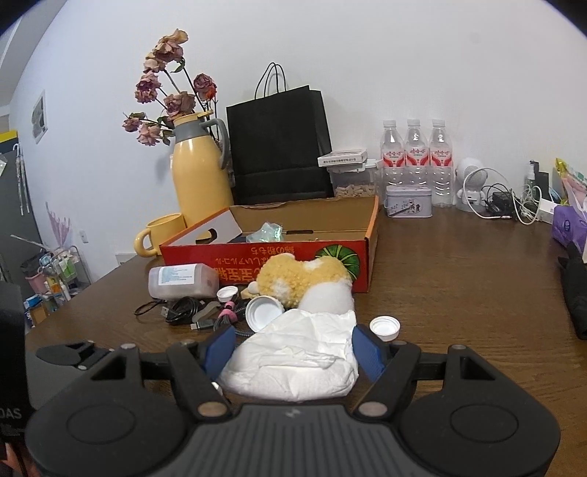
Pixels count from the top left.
For this image, is the crumpled tissue seen at (297, 363) less than 0.052 metres away from the camera? no
need distance point (489, 169) to the crumpled tissue seen at (297, 363) 0.716 metres
Which has the larger depth value, point (69, 190) or point (430, 296)? point (69, 190)
How far do you reckon point (275, 86) is from point (392, 82)? 0.325 metres
